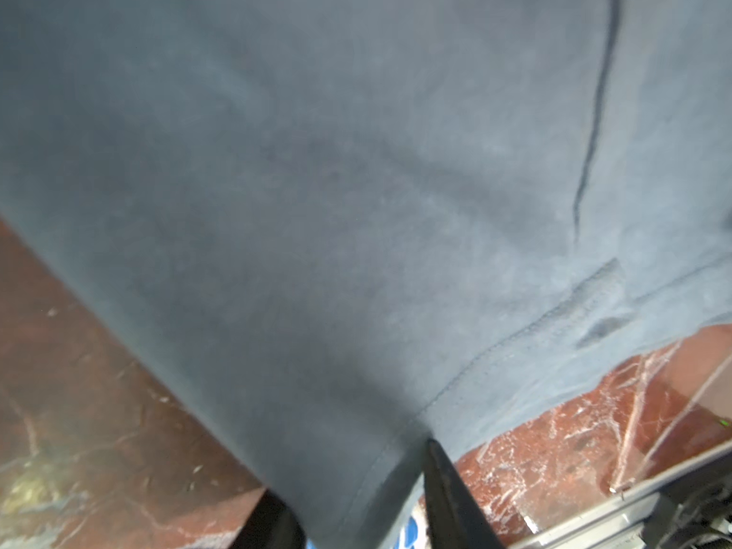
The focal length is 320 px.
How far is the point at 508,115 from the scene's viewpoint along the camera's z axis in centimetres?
6.1

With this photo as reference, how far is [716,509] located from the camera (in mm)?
232

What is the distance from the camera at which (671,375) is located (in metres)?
0.157

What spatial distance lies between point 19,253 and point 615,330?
0.485 ft

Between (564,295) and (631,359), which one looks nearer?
(564,295)

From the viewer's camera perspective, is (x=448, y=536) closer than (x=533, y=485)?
Yes

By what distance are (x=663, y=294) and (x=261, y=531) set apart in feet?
0.437

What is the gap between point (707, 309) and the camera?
0.118m

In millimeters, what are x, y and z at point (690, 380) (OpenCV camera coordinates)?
(170, 52, 167)

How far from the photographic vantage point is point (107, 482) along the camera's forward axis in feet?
0.256

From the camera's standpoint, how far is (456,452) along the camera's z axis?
0.108 metres

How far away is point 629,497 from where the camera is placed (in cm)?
19.4

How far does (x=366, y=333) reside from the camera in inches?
3.12

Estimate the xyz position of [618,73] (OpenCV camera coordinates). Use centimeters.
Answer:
(5.0, -3.7, 6.4)

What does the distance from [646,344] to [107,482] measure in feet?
0.582

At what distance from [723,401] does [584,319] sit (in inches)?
7.53

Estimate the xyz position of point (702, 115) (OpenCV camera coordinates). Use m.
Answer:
(0.081, -0.036, 0.077)

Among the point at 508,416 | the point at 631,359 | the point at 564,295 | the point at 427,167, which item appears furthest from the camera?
the point at 631,359

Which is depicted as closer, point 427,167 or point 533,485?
point 427,167

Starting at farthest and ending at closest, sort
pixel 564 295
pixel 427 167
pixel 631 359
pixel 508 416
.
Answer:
pixel 631 359 > pixel 508 416 > pixel 564 295 > pixel 427 167

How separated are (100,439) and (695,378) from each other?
25.3 cm

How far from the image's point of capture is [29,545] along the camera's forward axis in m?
0.077

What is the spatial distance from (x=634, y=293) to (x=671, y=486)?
0.203 m
